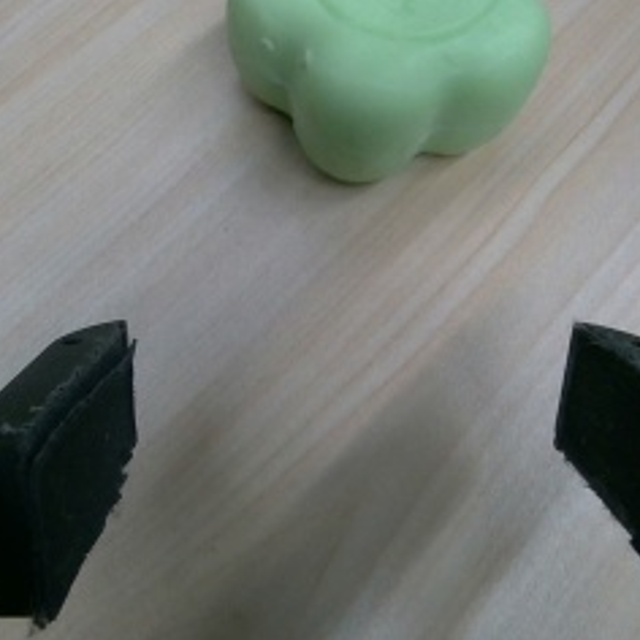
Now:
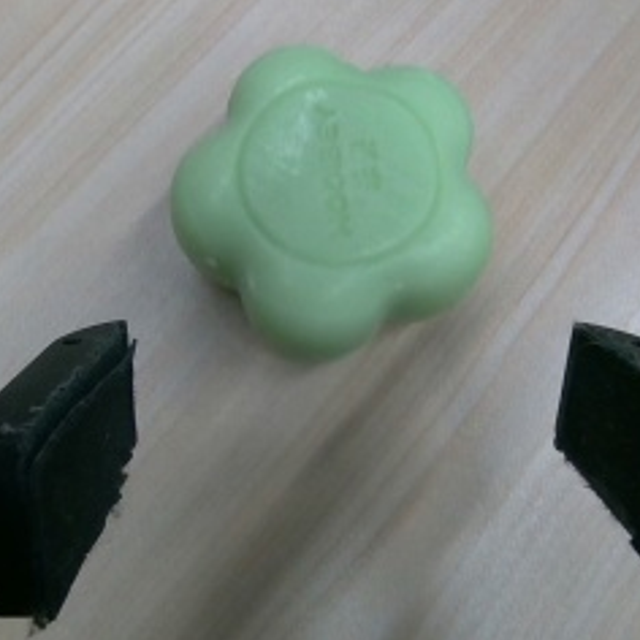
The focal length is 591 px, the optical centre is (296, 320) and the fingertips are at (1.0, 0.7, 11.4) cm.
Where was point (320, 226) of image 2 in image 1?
[384, 3]
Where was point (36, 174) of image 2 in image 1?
out of view
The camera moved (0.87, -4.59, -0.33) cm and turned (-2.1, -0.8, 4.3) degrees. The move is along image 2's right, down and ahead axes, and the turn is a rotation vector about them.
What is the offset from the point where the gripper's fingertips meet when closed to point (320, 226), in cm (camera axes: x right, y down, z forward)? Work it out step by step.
In image 1: (384, 3)
Lens distortion: small
Without the rotation = (384, 3) rotated by (2.1, 0.8, -4.3) degrees = (369, -32)
Shift in y = -32 - 226 = -258 px
Pixels from centre = -32 - 320 = -352 px
Depth = (focal length * move down - pixels from centre * move ahead) / shift = (591 * (-4.59) - (-352) * (-0.33)) / (-258) = (-2712.69 - 116.16) / (-258) = -2828.85 / (-258) = 11.0 cm
Right of the camera = (x - centre x) * depth / focal length = (320 - 296) * 11.0 / 591 = 0.4 cm
Down from the camera = (y - centre y) * depth / focal length = (226 - 320) * 11.0 / 591 = -1.7 cm
Offset = (right, down, depth) - fingertips = (0.4, -1.7, 11.0) - (1.0, 0.7, 11.4) = (-0.6, -2.4, -0.4) cm
Between the fingers? no
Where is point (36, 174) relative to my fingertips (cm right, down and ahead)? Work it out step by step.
In image 1: out of view, so can't triangulate
Estimated depth ~ 14.9 cm
Right of the camera = (x - centre x) * depth / focal length = (36 - 296) * 14.9 / 591 = -6.6 cm
Down from the camera = (y - centre y) * depth / focal length = (174 - 320) * 14.9 / 591 = -3.7 cm
Offset = (right, down, depth) - fingertips = (-6.6, -3.7, 14.9) - (1.0, 0.7, 11.4) = (-7.6, -4.4, 3.5) cm
Between the fingers? no
